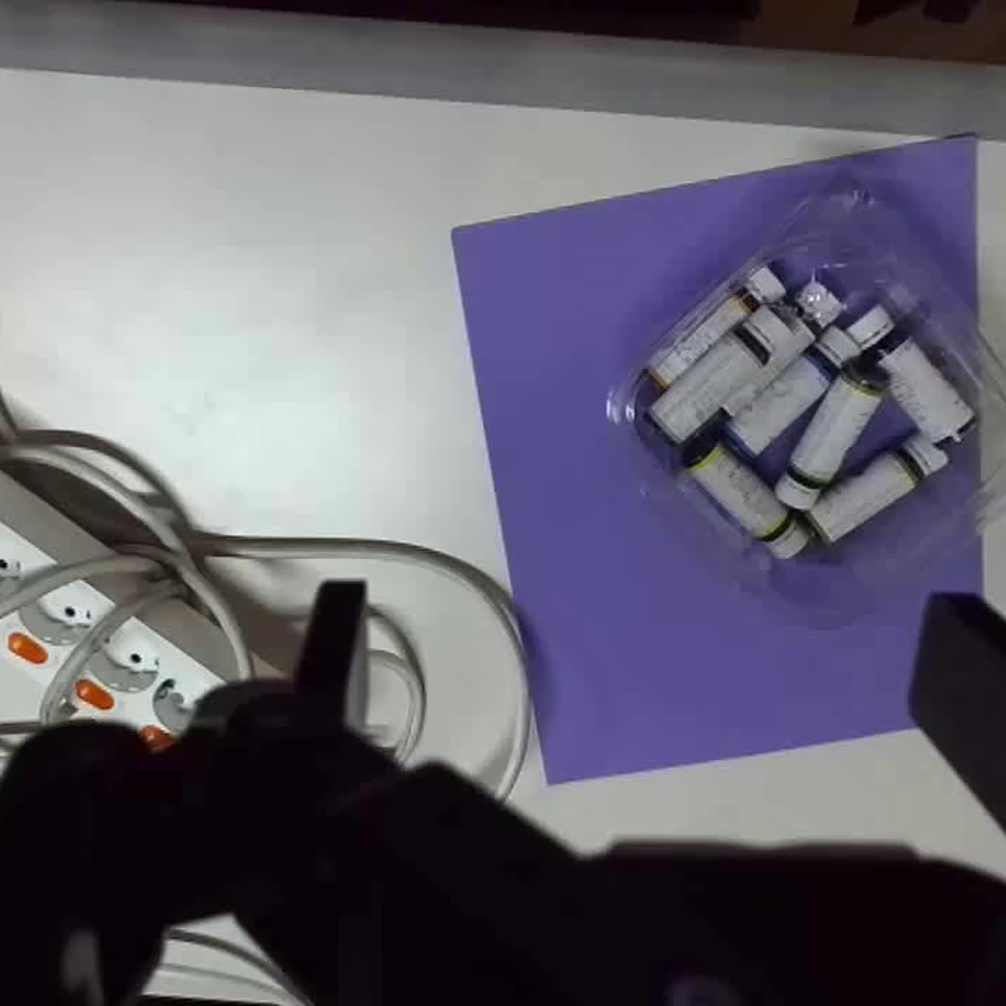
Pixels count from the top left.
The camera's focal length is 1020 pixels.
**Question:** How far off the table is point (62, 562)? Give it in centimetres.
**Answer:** 6.0cm

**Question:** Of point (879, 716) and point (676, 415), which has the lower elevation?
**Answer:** point (879, 716)

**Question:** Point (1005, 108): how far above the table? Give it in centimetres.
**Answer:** 0.0cm

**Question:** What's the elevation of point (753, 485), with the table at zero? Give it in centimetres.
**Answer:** 2.3cm

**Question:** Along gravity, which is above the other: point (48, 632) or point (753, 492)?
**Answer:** point (48, 632)

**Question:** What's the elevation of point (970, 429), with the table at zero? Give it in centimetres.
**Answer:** 1.6cm

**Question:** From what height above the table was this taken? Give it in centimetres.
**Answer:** 53.4cm

